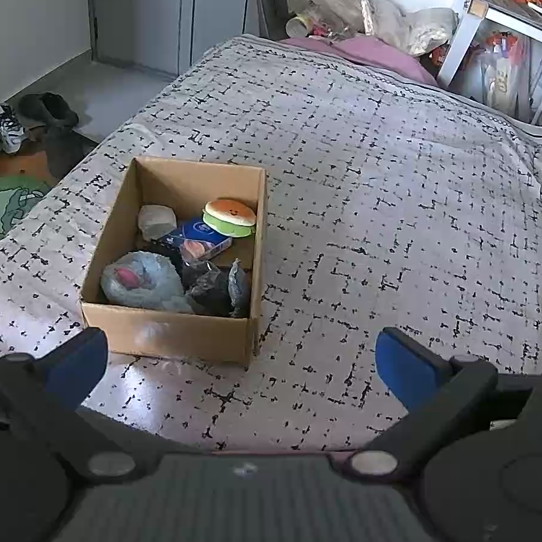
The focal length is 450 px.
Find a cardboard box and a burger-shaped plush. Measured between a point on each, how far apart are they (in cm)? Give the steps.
Cardboard box: pixel (182, 258), depth ≈ 45.8 cm
Burger-shaped plush: pixel (228, 216), depth ≈ 47.0 cm
Offset across the image ≈ 6.4 cm
Depth offset = 47.0 - 45.8 = 1.2 cm
Total distance = √(offset across the image² + depth offset²) = √(6.4² + 1.2²) = 6.5 cm
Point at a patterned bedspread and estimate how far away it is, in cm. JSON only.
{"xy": [399, 198], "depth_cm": 58.7}
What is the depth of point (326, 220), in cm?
55.3
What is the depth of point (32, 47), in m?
1.425
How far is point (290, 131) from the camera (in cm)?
69.2
